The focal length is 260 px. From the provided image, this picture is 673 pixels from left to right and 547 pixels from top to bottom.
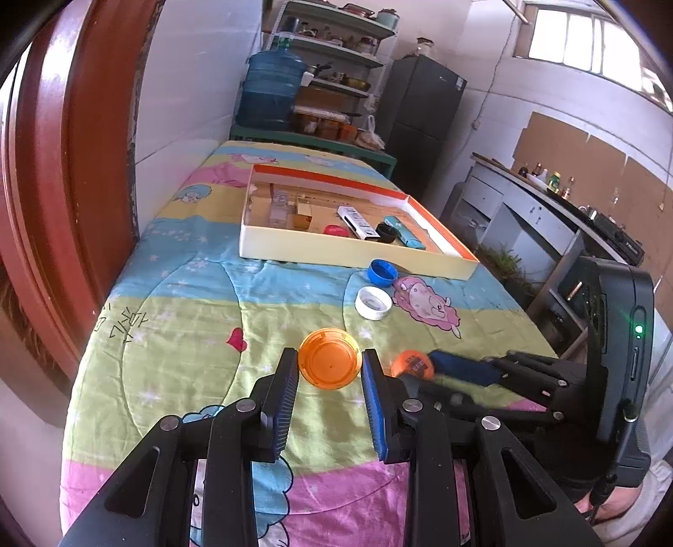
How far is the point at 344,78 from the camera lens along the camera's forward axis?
1699 millimetres

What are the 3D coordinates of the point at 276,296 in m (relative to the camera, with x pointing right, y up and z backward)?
(-0.044, -0.007, -0.205)

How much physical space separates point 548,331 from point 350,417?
136.8 centimetres

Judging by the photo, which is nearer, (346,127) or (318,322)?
(318,322)

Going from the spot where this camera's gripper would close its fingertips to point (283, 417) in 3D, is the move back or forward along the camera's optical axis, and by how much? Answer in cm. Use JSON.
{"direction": "back", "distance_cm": 5.3}

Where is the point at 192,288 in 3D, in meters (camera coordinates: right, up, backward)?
(-0.109, 0.000, -0.183)

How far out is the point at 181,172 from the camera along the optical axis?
320 mm

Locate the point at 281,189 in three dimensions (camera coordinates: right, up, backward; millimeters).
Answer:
(-80, 158, -391)

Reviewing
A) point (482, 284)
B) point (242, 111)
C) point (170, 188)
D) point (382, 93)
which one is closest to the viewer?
point (170, 188)

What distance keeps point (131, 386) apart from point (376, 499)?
0.492 feet

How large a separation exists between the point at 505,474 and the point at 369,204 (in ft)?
1.482

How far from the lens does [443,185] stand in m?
2.225

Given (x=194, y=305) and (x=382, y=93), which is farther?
(x=382, y=93)

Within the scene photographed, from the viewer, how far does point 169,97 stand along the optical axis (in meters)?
0.190

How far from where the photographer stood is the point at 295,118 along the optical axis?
102.2cm

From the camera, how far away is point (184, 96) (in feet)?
0.770

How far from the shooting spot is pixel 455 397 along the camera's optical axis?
0.122 meters

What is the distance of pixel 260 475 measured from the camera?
0.101m

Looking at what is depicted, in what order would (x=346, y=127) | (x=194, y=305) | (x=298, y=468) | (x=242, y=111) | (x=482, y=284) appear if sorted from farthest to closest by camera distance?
1. (x=346, y=127)
2. (x=242, y=111)
3. (x=482, y=284)
4. (x=194, y=305)
5. (x=298, y=468)

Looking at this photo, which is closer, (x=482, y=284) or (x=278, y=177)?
(x=482, y=284)

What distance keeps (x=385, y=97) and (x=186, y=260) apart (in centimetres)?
245.0

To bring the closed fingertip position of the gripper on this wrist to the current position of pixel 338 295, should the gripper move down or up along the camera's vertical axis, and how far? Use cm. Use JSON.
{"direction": "up", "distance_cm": 2.9}

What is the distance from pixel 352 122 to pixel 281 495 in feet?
8.287

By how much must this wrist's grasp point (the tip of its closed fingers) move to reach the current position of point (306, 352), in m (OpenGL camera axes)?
(-0.012, 0.005, 0.011)

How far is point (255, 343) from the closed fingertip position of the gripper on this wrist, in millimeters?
60

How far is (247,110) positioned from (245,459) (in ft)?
4.060

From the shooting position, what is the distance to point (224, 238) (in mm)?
245
